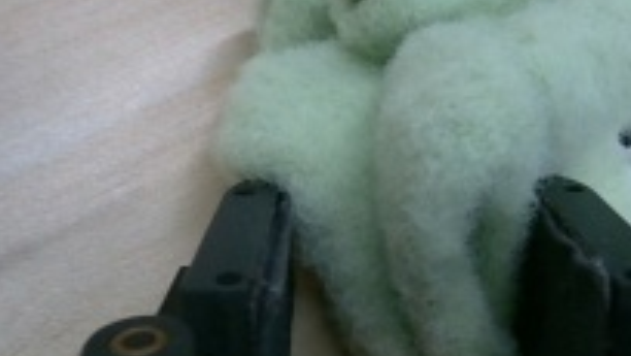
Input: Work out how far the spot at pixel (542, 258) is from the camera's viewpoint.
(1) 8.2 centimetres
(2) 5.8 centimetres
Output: (1)
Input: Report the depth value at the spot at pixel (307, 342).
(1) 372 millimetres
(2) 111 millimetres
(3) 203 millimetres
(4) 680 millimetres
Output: (2)
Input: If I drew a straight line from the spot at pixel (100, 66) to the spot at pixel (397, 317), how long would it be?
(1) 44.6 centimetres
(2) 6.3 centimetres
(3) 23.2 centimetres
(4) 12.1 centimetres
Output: (2)
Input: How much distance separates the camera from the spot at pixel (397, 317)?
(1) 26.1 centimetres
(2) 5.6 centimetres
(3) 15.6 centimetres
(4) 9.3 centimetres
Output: (4)
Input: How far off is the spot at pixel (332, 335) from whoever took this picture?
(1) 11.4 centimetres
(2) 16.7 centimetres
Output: (1)
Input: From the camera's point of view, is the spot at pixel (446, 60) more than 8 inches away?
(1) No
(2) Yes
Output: (1)
